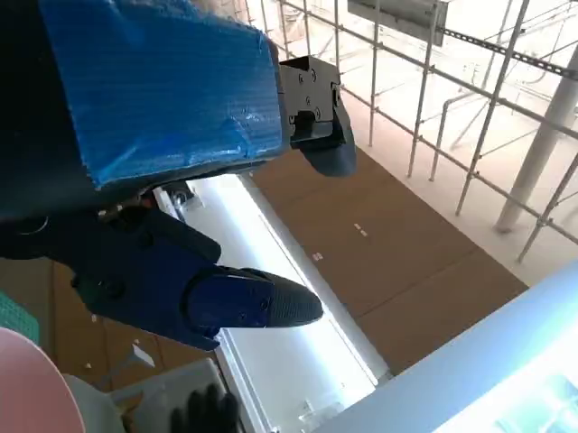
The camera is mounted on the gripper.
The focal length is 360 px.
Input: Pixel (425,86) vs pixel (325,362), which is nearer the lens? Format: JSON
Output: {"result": "pixel (325,362)"}
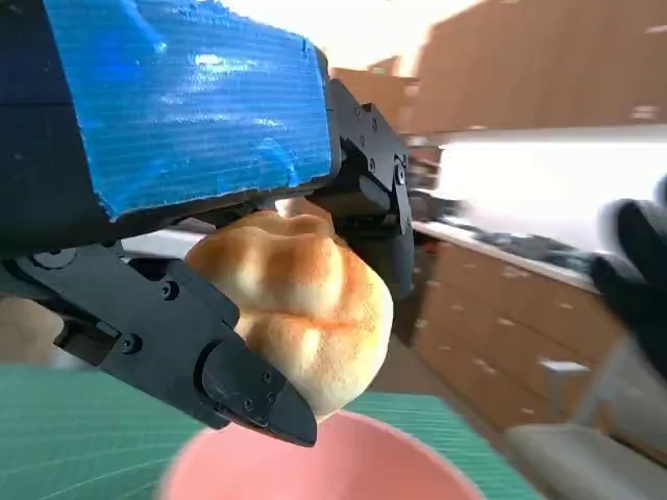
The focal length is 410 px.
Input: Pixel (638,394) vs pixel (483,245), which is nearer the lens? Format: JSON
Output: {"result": "pixel (638,394)"}
